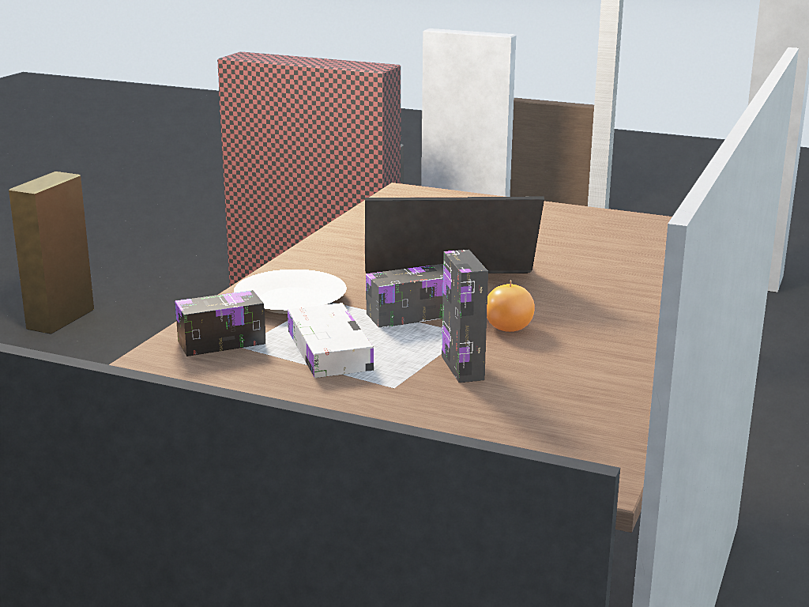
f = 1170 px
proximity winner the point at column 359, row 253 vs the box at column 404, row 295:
the box at column 404, row 295
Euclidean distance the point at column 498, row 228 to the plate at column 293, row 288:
37 centimeters
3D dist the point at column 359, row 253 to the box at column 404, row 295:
36 centimeters
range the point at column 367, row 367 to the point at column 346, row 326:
9 centimeters
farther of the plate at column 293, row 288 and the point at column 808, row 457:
the point at column 808, row 457
